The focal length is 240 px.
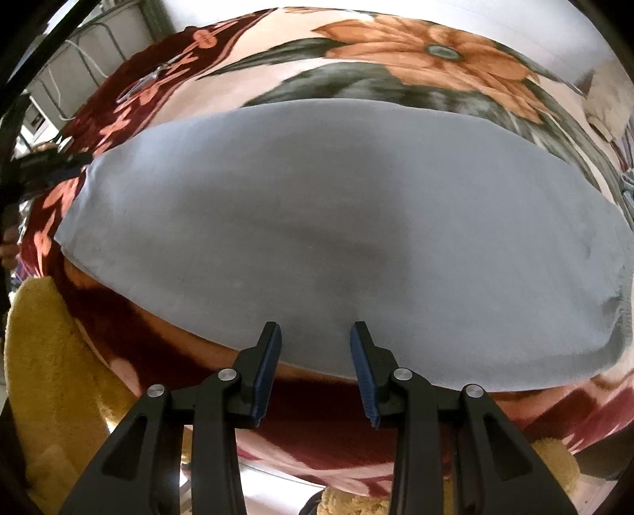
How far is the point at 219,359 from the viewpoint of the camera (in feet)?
0.46

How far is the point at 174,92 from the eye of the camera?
0.880 feet

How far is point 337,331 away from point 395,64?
0.36 metres

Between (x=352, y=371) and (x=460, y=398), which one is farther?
(x=352, y=371)

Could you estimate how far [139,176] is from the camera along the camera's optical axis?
178 millimetres

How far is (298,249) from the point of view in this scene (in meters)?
0.14

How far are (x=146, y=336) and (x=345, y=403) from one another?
0.15 meters

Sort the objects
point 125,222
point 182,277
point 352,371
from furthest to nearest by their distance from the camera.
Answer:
point 125,222 → point 182,277 → point 352,371

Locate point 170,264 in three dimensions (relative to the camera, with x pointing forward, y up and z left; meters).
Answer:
(0.151, 0.002, 0.103)

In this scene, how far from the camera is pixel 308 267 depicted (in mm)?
139

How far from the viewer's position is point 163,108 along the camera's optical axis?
0.25 metres

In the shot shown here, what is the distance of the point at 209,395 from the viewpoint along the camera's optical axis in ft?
0.21

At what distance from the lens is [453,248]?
133 mm

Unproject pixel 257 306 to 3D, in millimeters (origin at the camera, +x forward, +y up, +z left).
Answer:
(137, -23, 34)

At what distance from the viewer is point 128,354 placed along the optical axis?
0.15 metres

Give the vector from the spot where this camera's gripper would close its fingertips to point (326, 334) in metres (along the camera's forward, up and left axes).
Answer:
(0.001, 0.000, -0.004)

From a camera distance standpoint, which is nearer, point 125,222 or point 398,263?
point 398,263

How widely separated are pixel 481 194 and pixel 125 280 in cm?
27.2

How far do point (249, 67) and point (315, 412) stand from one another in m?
0.42

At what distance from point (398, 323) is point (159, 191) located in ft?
0.68

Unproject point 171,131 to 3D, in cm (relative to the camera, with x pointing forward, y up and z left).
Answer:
(17.6, 12.8, 13.8)

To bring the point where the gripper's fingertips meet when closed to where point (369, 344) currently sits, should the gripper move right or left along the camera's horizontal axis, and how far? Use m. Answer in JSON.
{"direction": "right", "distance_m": 0.021}

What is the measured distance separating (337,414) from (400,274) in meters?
0.09

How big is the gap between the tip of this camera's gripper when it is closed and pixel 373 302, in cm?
3.4

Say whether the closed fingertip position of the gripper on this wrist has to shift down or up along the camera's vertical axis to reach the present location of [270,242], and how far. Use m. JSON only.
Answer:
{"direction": "up", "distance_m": 0.051}

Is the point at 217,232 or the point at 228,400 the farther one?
the point at 217,232

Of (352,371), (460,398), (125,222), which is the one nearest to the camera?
(460,398)
